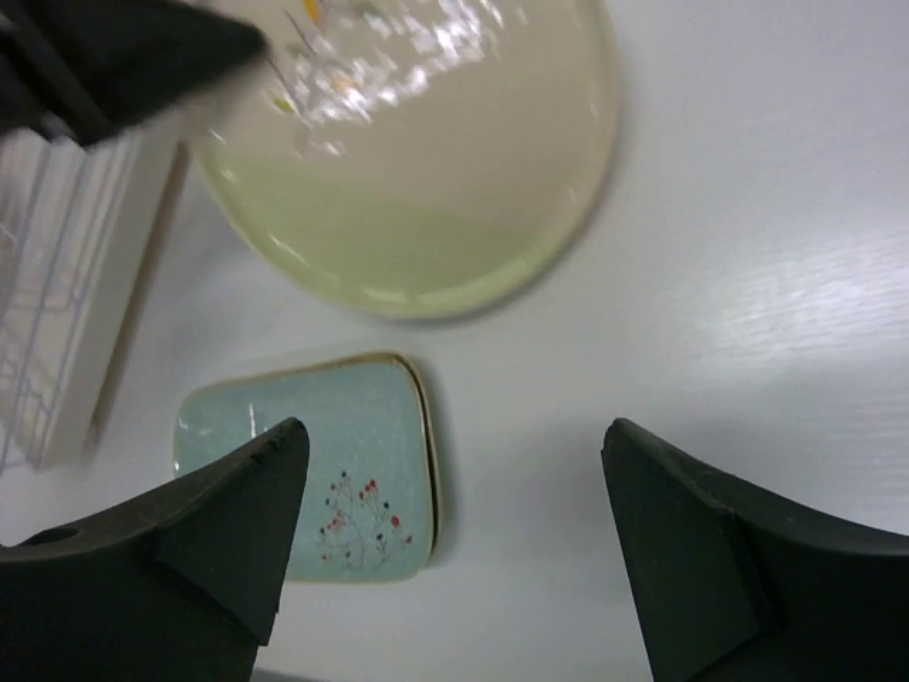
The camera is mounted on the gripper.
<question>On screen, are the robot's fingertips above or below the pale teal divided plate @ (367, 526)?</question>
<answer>Above</answer>
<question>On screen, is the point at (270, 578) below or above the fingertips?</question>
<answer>Below</answer>
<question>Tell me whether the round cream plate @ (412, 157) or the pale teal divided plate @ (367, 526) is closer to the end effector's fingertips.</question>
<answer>The round cream plate</answer>
